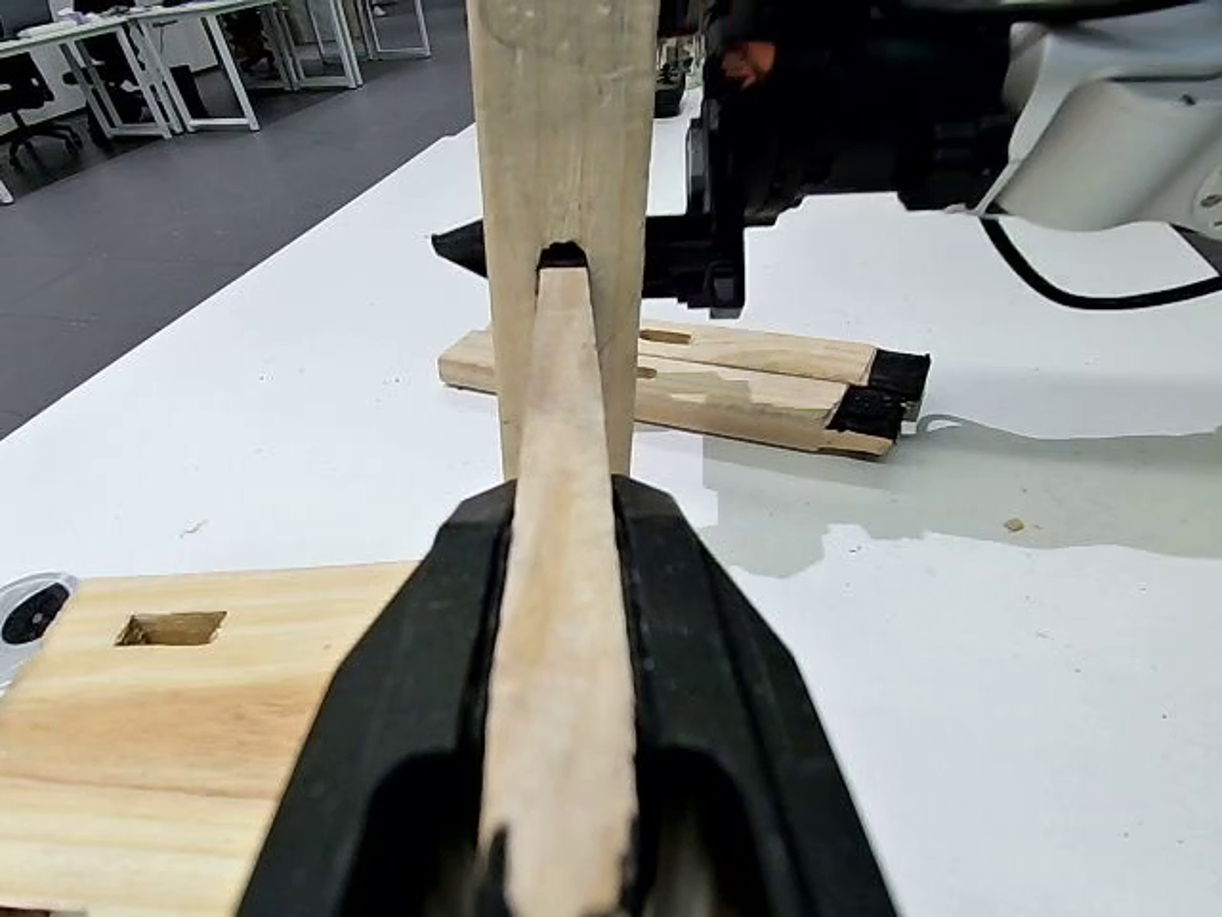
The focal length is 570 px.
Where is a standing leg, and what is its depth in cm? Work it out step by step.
Location: (560, 209)
Endpoints: (487, 239), (642, 239)
Size in pixels = 642 - 487 = 155 px
Physical size ~ 3.5 cm
Depth = focal length * physical size / size in pixels = 570 * 3.5 / 155 = 12.9 cm
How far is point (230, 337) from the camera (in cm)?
42.5
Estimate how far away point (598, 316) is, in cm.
13.9
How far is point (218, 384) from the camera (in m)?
0.377
